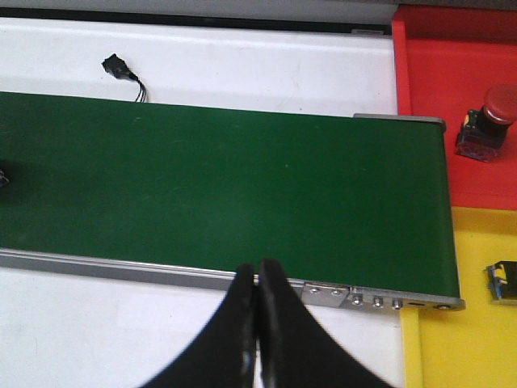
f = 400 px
[INFO] fingertip-to-red button lateral offset: 0.207 meters to the right
[INFO] axial distance tip to the red button: 0.253 meters
